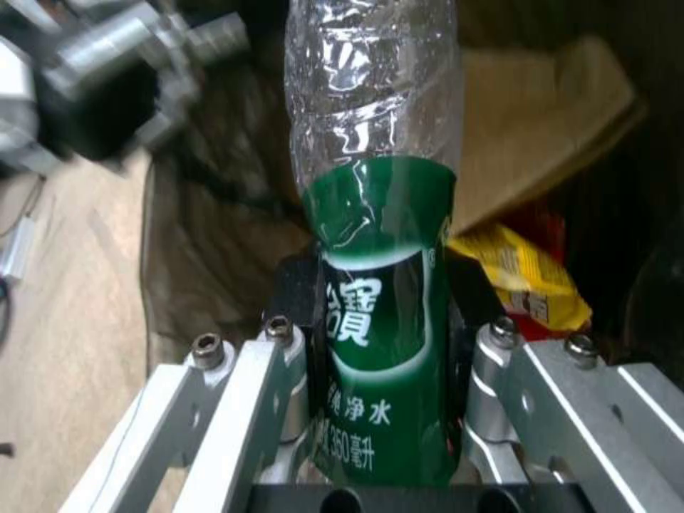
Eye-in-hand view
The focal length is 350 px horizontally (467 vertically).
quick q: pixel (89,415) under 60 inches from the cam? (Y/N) Y.
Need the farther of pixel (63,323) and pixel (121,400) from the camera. Pixel (63,323).
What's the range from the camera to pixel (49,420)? Approx. 36.3 inches.
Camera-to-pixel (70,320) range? Approx. 40.2 inches.
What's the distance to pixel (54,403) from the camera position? Approx. 36.7 inches.
